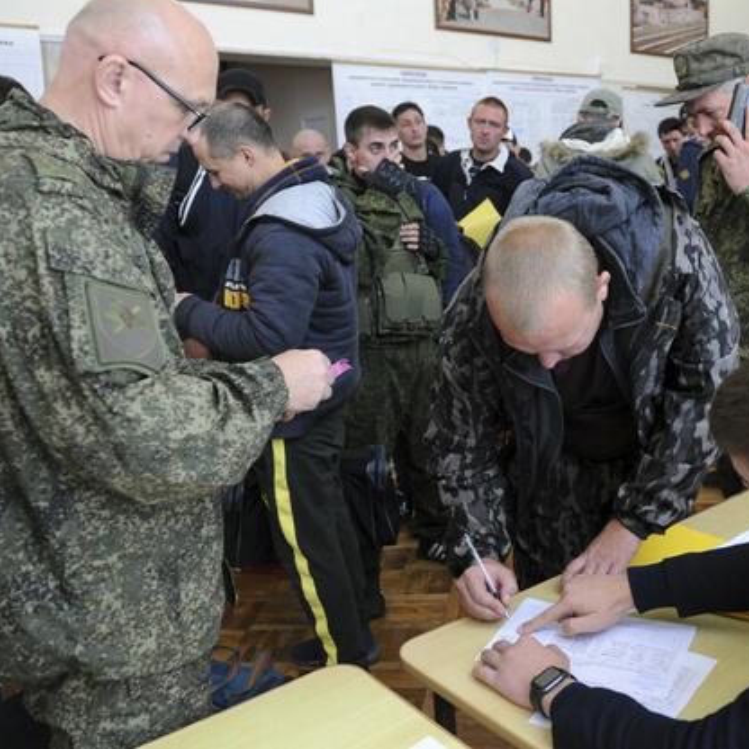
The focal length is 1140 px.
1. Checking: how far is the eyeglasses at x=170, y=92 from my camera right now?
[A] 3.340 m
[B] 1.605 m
[B] 1.605 m
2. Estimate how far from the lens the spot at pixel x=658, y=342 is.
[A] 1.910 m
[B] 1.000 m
[A] 1.910 m
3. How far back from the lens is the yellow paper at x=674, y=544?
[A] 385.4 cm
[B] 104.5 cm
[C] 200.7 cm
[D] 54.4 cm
[C] 200.7 cm
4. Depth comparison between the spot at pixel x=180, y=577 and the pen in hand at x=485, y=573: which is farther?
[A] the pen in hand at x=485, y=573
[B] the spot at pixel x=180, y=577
[A] the pen in hand at x=485, y=573
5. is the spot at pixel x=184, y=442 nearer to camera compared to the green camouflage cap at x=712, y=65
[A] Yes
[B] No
[A] Yes
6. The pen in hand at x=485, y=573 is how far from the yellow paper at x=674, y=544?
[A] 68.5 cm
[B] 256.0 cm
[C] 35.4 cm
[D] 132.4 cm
[C] 35.4 cm
